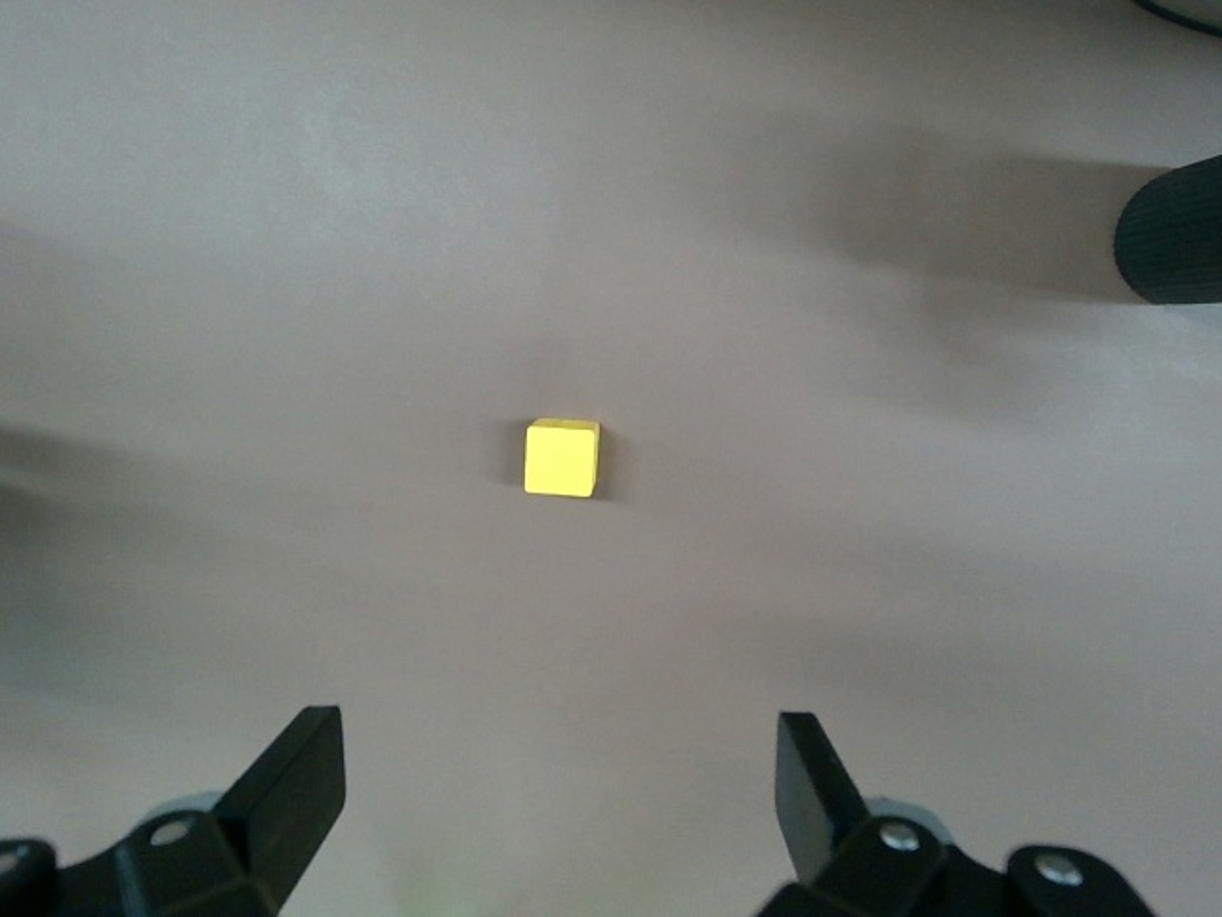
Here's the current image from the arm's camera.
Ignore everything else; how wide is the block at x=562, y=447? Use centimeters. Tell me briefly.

5.1 centimeters, roughly.

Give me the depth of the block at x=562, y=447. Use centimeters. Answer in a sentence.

Its depth is about 53.5 centimeters.

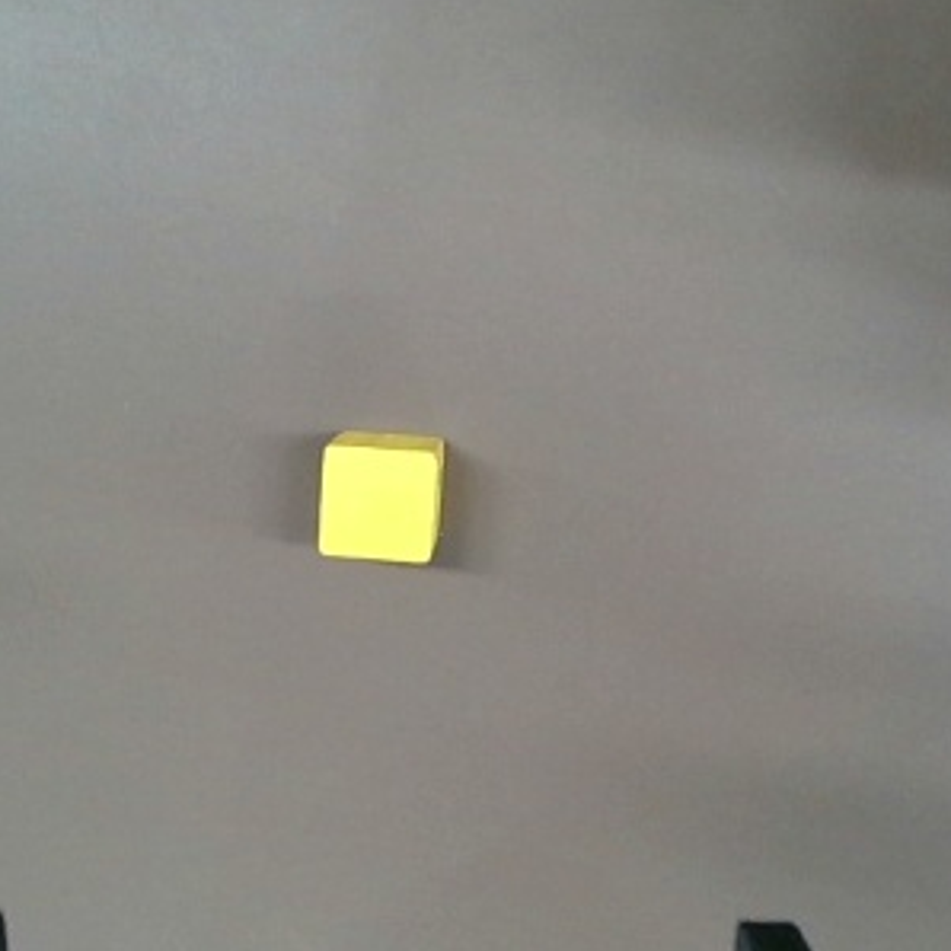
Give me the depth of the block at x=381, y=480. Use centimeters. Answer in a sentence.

Its depth is about 53.5 centimeters.

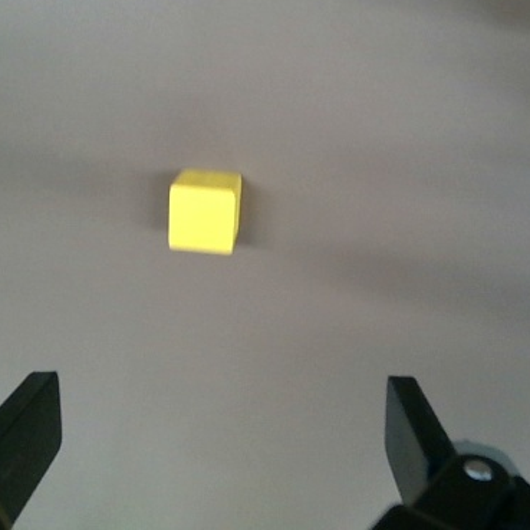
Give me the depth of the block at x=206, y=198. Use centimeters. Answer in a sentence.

Its depth is about 41.4 centimeters.

